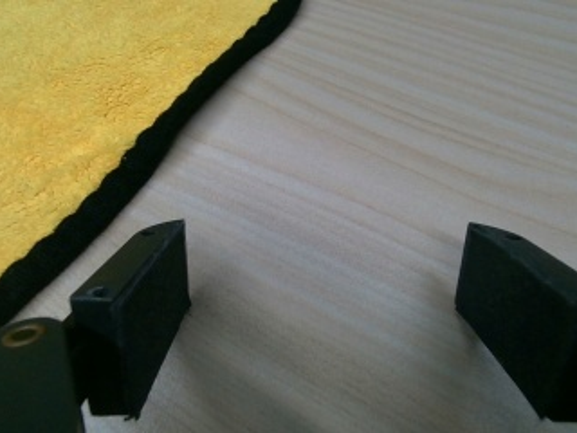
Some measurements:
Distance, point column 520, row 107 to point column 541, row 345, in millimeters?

107 mm.

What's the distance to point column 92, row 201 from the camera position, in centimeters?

12.0 cm.

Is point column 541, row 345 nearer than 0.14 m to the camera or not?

Yes.

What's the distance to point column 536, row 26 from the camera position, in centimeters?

16.4 cm.

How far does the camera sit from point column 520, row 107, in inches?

5.6 in.

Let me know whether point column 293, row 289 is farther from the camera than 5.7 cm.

Yes.

